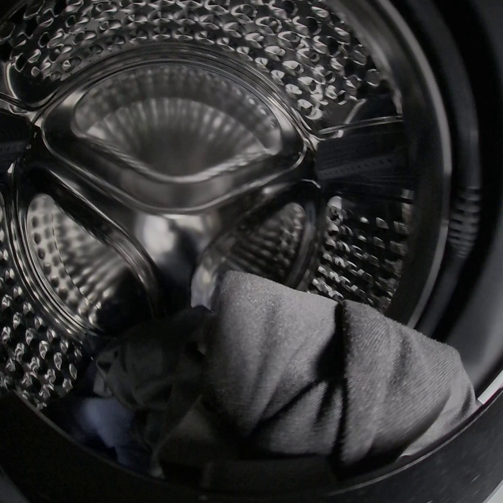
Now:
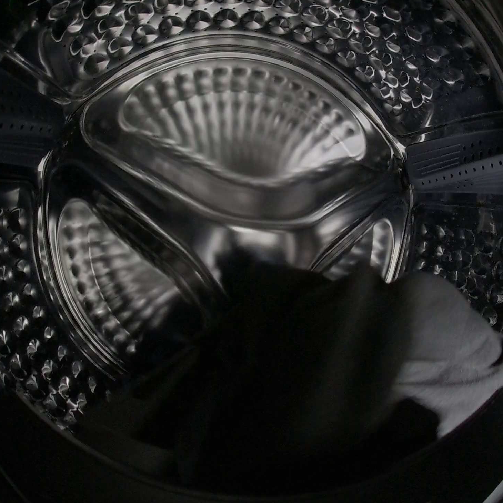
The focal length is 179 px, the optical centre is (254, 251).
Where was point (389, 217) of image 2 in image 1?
[299, 200]
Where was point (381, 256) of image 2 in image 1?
[294, 233]
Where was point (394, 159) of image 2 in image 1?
[306, 150]
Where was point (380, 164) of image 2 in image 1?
[293, 155]
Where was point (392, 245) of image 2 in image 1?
[305, 223]
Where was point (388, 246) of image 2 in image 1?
[300, 224]
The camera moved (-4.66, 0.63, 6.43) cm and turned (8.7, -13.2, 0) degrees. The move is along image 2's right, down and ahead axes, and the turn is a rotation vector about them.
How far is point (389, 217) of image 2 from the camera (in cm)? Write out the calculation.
In image 1: (299, 200)
Lens distortion: too large to triangulate
Estimated depth ≈ 21.3 cm
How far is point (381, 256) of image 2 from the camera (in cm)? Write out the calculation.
In image 1: (294, 233)
Lens distortion: too large to triangulate
Estimated depth ≈ 23.4 cm
